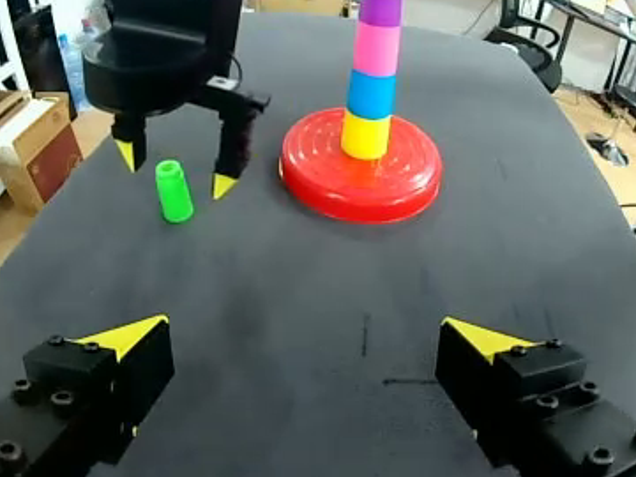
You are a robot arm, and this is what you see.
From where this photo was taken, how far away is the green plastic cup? The green plastic cup sits about 315 millimeters away.
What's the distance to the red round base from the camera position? 341 millimeters, roughly.
